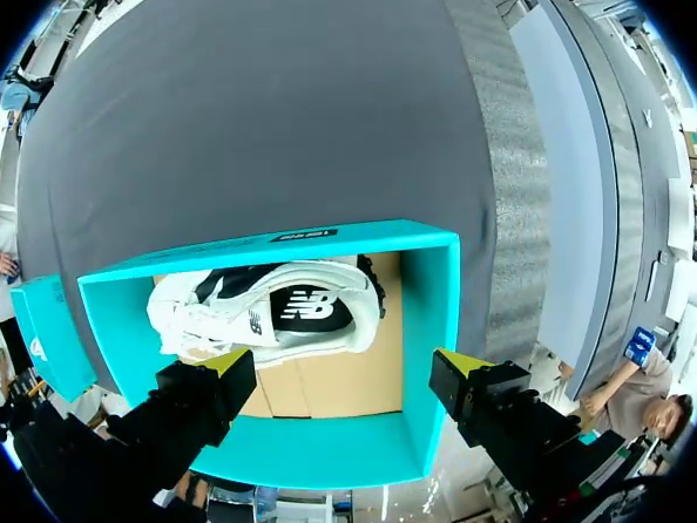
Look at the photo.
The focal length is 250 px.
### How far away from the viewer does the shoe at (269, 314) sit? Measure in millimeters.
Around 205 millimeters.

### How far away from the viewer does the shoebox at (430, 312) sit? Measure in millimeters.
Around 197 millimeters.

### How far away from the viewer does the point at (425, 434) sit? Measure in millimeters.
Around 214 millimeters.

